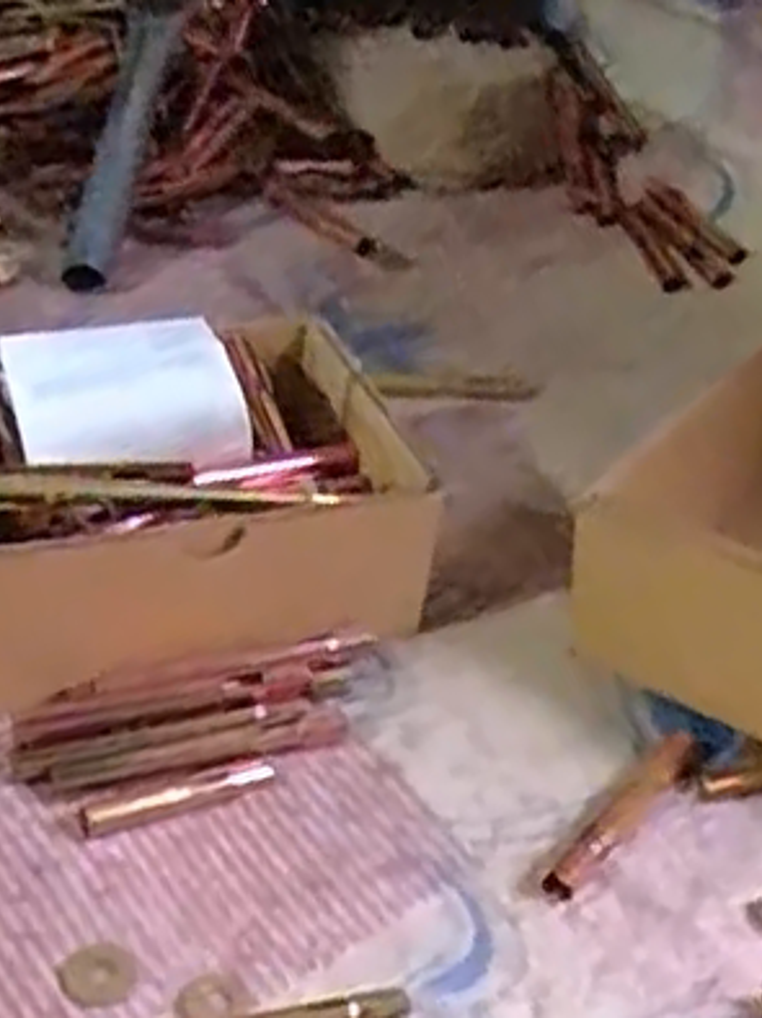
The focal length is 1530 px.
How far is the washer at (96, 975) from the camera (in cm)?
46.1
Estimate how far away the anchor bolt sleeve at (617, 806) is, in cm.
51.7
